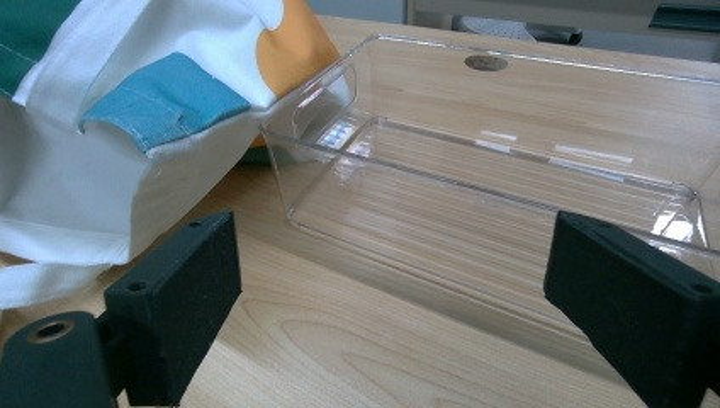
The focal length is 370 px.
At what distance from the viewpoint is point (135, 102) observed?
0.162 meters

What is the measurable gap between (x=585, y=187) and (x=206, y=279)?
0.278 m

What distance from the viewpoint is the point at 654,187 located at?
26.6 centimetres

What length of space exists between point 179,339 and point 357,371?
132 millimetres

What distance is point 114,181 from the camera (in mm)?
281

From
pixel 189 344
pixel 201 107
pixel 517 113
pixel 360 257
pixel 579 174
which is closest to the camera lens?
pixel 189 344

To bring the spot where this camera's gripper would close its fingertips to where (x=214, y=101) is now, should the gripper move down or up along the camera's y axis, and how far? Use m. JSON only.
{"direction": "up", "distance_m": 0.056}

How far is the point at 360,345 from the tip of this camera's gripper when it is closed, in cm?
10.5

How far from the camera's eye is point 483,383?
0.176 metres

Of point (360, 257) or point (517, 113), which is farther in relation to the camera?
point (517, 113)

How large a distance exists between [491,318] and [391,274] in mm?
61

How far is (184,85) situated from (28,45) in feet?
0.331

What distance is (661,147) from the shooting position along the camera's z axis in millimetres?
257

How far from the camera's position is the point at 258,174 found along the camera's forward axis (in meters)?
0.302

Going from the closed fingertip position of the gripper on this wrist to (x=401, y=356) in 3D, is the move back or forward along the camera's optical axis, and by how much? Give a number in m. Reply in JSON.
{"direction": "forward", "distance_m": 0.075}

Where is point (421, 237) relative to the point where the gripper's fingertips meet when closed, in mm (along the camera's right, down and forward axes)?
(33, 16, 132)

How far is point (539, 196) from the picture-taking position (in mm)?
266

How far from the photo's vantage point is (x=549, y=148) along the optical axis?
30.7 centimetres

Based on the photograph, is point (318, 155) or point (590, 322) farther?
point (318, 155)

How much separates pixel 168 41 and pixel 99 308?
0.161 meters

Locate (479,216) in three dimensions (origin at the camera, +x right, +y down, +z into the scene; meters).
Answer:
(0.083, 0.009, 0.255)

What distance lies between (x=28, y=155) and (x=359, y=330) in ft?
0.979

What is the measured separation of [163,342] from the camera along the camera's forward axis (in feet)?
0.209

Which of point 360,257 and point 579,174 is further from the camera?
point 579,174

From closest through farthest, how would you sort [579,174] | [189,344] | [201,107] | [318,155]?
1. [189,344]
2. [201,107]
3. [318,155]
4. [579,174]

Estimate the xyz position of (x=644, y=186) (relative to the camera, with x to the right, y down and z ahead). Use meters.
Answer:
(0.209, -0.013, 0.268)

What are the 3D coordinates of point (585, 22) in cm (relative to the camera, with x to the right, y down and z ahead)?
(76.3, -61.0, 123.7)
